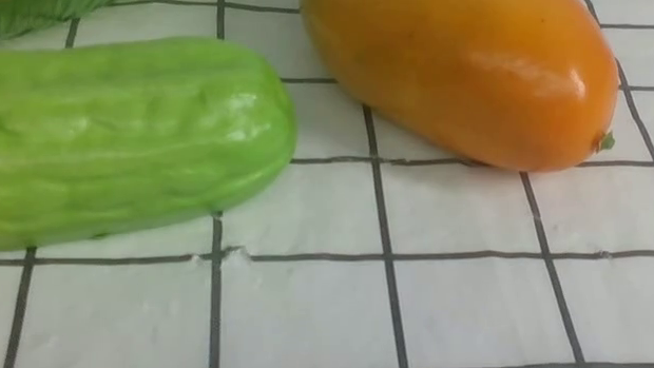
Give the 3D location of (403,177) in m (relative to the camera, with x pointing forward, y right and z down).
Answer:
(0.298, 0.024, -0.002)

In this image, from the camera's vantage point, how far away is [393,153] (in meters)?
0.305

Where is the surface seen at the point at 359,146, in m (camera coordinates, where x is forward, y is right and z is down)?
(0.307, 0.010, -0.012)

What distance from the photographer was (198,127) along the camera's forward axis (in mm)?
250

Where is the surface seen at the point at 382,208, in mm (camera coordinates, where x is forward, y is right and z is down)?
(288, 17, 7)

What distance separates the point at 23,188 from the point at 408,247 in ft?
0.344

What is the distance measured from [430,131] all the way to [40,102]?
0.373 feet

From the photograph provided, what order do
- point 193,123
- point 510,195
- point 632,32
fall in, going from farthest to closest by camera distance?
point 632,32, point 510,195, point 193,123

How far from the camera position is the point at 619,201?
0.296m

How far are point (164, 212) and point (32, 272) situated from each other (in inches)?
1.49

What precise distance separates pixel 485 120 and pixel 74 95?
4.43 inches

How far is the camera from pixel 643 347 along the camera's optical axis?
0.843 ft

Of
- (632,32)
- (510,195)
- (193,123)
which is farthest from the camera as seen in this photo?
(632,32)

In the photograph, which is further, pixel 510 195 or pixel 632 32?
pixel 632 32

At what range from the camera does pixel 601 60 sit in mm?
274

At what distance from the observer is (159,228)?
0.278 meters

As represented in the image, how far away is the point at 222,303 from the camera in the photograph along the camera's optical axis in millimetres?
261

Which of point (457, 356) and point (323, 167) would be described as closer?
point (457, 356)

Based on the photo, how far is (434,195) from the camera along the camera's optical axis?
11.53 inches

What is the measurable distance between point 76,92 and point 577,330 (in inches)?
5.77

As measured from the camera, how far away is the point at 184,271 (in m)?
0.268

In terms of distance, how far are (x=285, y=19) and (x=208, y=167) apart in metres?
0.111
